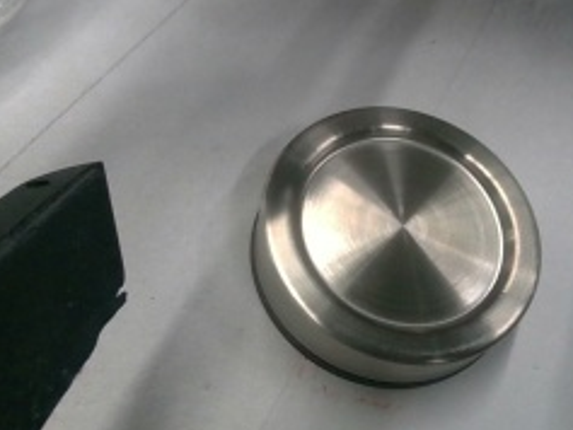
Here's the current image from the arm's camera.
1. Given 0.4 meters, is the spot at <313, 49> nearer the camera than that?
yes
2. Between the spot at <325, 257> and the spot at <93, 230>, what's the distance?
~0.056 meters
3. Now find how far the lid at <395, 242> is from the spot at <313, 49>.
~0.087 meters
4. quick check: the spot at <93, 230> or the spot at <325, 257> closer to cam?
the spot at <93, 230>
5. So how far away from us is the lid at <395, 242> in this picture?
~0.126 meters
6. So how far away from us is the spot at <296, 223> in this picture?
~0.125 meters
